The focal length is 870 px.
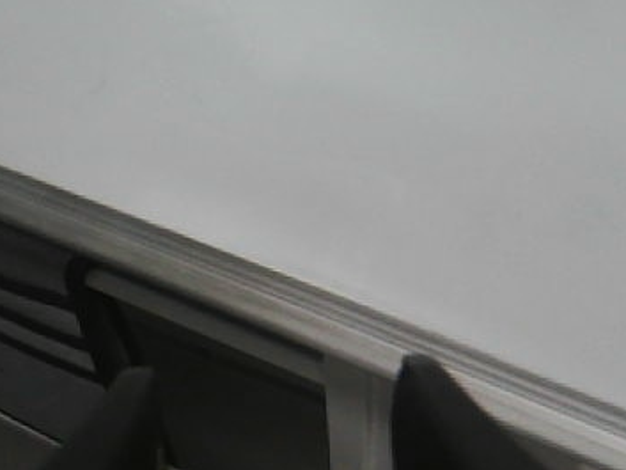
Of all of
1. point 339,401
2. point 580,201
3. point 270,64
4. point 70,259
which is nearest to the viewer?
point 580,201

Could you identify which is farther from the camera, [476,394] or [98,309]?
[98,309]

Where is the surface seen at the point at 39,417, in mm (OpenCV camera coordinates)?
(-202, 134, 644)

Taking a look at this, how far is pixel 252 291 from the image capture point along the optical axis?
28.7cm

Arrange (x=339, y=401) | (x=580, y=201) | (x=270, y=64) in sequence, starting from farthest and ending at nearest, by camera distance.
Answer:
1. (x=339, y=401)
2. (x=270, y=64)
3. (x=580, y=201)

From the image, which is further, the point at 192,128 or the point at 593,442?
the point at 192,128

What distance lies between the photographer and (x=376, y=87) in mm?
254

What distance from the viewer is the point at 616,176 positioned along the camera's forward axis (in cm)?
23.4

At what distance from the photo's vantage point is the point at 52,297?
45.7 centimetres

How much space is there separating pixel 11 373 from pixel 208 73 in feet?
1.25

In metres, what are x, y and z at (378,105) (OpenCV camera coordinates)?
(0.019, -0.038, 0.255)

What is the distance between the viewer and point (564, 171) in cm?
23.9

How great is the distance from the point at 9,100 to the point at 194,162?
79 mm

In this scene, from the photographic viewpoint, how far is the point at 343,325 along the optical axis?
27.8cm

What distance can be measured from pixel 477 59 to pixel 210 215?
0.10 metres

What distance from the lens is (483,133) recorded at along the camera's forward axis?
0.804 feet

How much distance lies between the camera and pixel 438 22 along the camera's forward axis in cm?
24.0

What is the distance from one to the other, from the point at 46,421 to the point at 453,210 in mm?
474

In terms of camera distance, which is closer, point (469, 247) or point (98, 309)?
point (469, 247)

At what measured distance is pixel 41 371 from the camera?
0.55 m

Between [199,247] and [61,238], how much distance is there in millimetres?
55

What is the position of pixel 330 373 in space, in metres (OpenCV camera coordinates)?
(0.008, 0.059, 0.379)
